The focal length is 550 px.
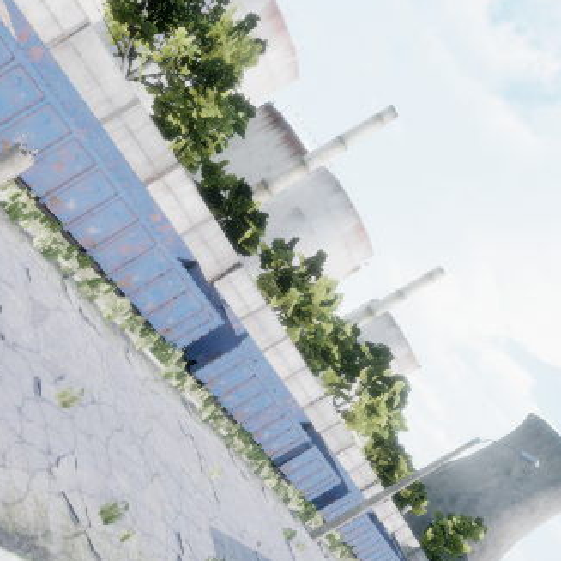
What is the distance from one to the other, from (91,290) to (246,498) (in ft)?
28.4

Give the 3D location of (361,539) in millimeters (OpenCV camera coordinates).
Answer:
(4875, 15700, 31556)

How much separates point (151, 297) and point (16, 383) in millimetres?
9099

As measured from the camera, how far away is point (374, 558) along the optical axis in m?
33.5

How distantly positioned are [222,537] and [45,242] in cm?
867

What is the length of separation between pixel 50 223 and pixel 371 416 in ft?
106

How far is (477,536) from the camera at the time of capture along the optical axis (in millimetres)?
51998

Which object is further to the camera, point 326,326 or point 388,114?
point 388,114

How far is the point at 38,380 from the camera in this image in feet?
32.2

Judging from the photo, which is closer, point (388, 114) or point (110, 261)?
point (110, 261)

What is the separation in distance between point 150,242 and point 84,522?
1010 centimetres

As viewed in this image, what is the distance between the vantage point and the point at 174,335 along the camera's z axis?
19.2 m

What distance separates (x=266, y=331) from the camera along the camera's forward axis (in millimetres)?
29814

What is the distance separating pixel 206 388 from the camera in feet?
67.6

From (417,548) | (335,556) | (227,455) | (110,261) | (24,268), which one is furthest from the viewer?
(417,548)

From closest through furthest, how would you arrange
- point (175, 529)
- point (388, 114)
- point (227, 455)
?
point (175, 529) → point (227, 455) → point (388, 114)

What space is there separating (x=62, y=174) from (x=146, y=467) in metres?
8.23

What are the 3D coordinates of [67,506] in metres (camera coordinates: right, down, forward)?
(-3.30, 3.53, 8.24)

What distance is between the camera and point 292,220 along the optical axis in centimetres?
6548

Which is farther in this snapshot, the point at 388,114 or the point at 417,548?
the point at 388,114

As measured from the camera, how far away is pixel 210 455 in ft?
55.7

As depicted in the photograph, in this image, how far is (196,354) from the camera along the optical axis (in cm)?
2095

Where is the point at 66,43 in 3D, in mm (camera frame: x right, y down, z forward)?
(-7322, -7965, 19913)
